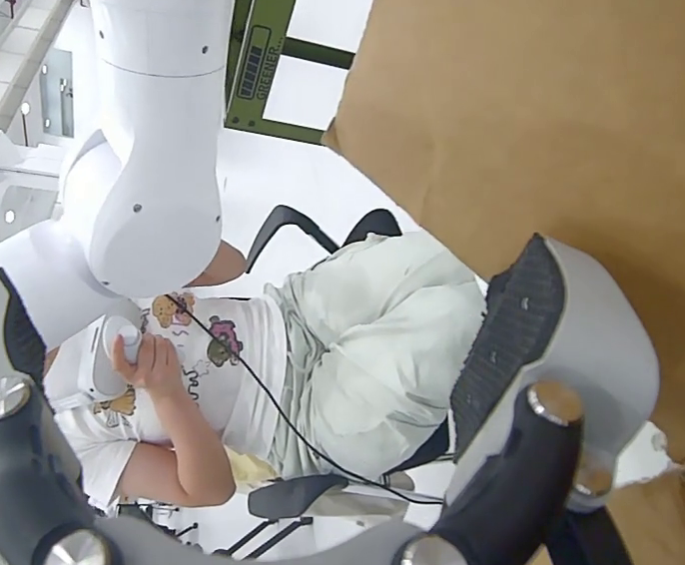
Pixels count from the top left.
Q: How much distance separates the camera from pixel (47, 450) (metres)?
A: about 0.072m
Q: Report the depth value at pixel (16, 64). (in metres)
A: about 4.853m
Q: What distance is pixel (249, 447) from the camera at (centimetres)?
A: about 79.6cm
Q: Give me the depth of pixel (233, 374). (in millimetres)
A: about 768mm
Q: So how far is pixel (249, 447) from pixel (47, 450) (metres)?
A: about 0.772m
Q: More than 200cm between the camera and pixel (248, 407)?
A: no
